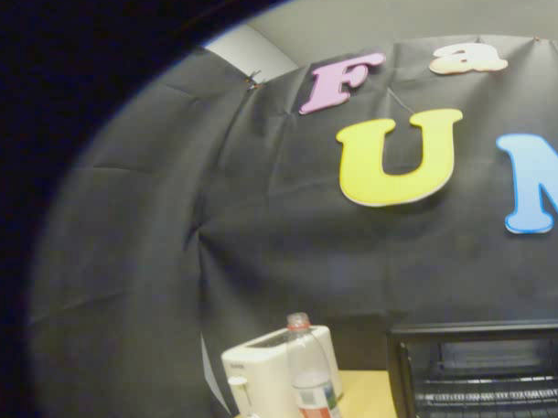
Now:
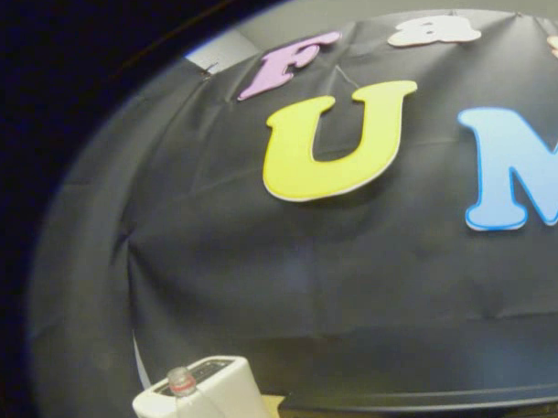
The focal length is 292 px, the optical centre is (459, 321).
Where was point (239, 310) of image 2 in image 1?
[313, 293]
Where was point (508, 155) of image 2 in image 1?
[537, 173]
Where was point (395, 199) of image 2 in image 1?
[450, 208]
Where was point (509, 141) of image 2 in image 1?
[538, 162]
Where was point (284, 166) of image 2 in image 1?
[358, 177]
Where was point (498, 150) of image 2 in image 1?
[529, 169]
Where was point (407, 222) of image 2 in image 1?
[461, 226]
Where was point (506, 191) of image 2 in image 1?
[536, 202]
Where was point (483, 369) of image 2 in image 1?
[525, 316]
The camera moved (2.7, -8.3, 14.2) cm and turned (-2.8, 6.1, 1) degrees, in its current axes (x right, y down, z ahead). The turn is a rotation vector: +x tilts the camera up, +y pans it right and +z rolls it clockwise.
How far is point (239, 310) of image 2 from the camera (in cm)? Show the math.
Match in image 1: (313, 293)
Lens distortion: too large to triangulate
Estimated depth ≈ 51.0 cm
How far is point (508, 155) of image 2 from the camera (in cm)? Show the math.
Match in image 1: (537, 173)
Lens distortion: too large to triangulate
Estimated depth ≈ 48.7 cm
